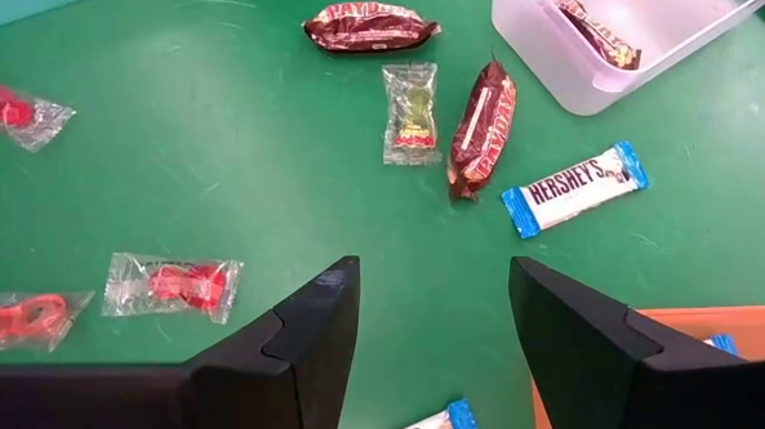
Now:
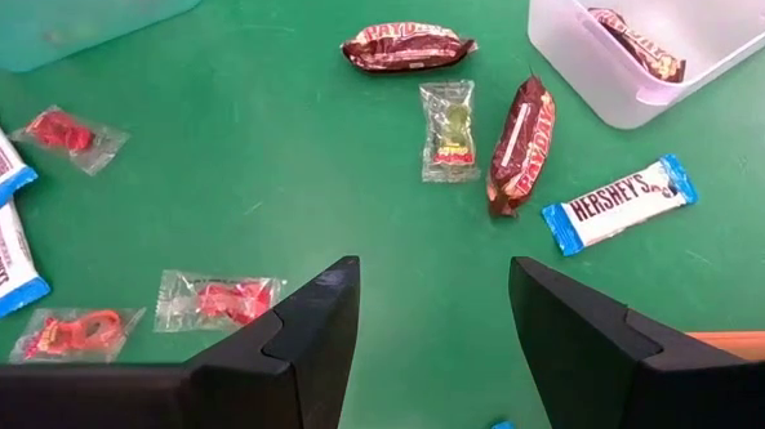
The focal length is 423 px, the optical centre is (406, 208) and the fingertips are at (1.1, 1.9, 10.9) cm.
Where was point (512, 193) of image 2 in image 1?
[471, 177]
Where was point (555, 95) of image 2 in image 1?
[515, 80]
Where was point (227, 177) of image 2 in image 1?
[182, 156]
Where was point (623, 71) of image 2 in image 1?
[581, 58]
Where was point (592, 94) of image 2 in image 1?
[552, 80]
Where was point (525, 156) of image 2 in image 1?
[485, 140]
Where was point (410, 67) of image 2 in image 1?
[373, 48]
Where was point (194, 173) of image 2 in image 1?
[145, 152]
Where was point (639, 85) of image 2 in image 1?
[596, 72]
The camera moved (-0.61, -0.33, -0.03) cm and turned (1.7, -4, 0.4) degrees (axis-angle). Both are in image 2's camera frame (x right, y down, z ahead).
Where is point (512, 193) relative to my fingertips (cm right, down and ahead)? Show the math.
In image 1: (471, 177)
Lens distortion: small, but the point shifts too little to triangulate reliably
Estimated depth ≈ 25.4 cm
Right of the camera = (x − centre x) × depth ÷ focal length = (512 − 406) × 25.4 ÷ 423 = 6.4 cm
Down from the camera = (y − centre y) × depth ÷ focal length = (193 − 208) × 25.4 ÷ 423 = -0.9 cm
From the fingertips = (right, down, depth) − fingertips = (6.4, -0.9, 25.4) − (1.1, 1.9, 10.9) = (5.3, -2.8, 14.5) cm
Between the fingers? no
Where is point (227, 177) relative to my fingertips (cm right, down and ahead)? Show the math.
In image 1: (182, 156)
Lens distortion: small
With the camera's turn undone = (182, 156) rotated by (-1.7, 4, -0.4) degrees = (219, 172)
Shift in x = 219 − 227 = -8 px, too small to triangulate
Estimated depth ≈ 29.1 cm
Right of the camera = (x − centre x) × depth ÷ focal length = (227 − 406) × 29.1 ÷ 423 = -12.3 cm
Down from the camera = (y − centre y) × depth ÷ focal length = (177 − 208) × 29.1 ÷ 423 = -2.1 cm
From the fingertips = (right, down, depth) − fingertips = (-12.3, -2.1, 29.1) − (1.1, 1.9, 10.9) = (-13.4, -4.0, 18.2) cm
Between the fingers? no
